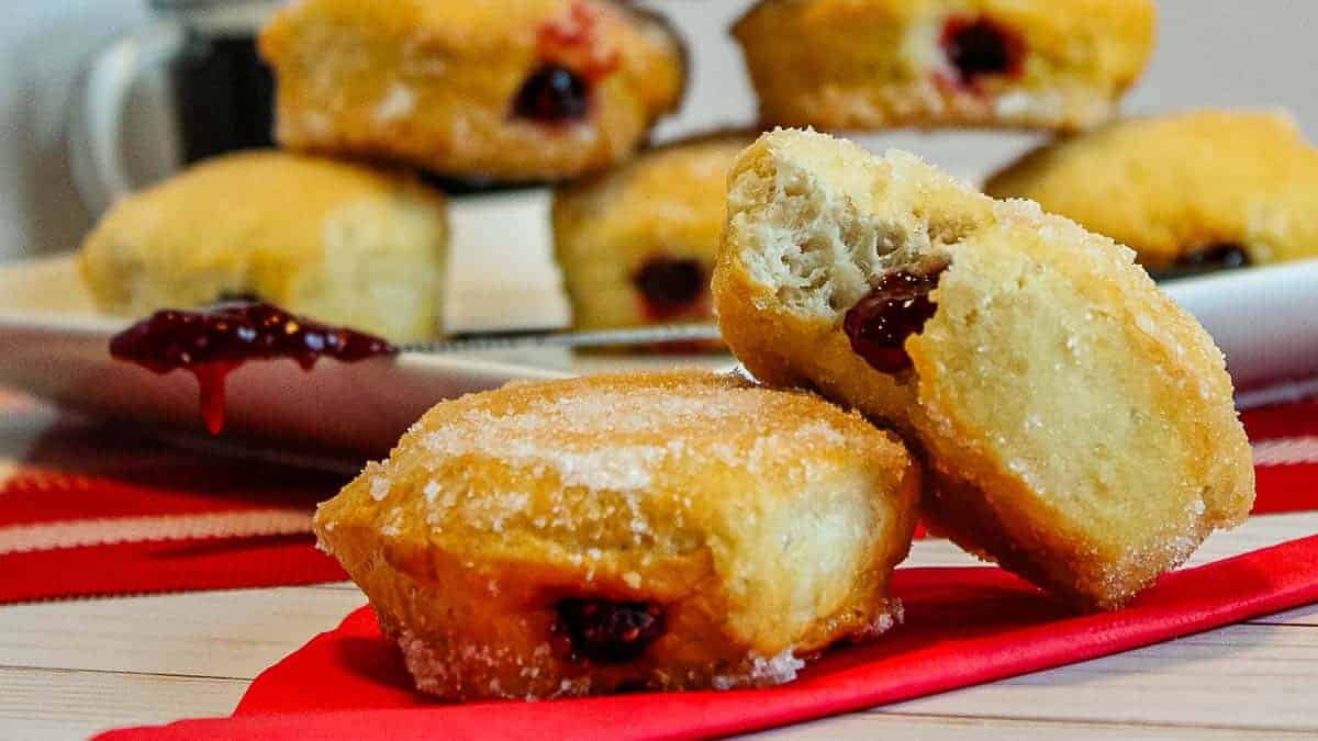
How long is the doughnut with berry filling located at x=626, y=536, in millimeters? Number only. 78
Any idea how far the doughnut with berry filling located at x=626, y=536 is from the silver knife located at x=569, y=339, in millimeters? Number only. 154
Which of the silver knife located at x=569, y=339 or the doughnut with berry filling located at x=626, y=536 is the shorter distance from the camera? doughnut with berry filling
